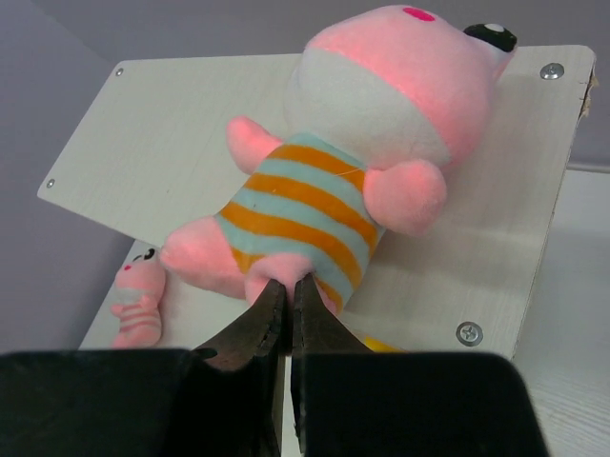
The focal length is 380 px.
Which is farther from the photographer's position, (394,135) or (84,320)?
(84,320)

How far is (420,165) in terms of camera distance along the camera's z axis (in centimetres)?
14.9

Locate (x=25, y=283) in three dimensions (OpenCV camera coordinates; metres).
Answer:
(-0.551, 0.102, 0.729)

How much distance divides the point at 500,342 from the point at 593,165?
1.535ft

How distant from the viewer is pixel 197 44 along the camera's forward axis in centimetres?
60.4

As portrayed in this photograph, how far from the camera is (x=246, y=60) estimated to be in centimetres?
34.7

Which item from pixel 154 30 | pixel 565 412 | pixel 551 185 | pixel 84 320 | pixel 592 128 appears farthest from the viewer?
pixel 84 320

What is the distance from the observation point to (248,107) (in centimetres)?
31.8

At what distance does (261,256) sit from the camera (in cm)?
15.0

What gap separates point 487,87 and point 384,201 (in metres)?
0.068

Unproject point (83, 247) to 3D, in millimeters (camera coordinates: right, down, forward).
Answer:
(-481, 34, 804)

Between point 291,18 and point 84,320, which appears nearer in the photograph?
point 291,18

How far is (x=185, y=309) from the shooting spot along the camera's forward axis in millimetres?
721

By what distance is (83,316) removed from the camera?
836mm

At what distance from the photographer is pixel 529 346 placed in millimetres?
460

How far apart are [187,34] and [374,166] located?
558 millimetres

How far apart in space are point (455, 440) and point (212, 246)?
147 millimetres
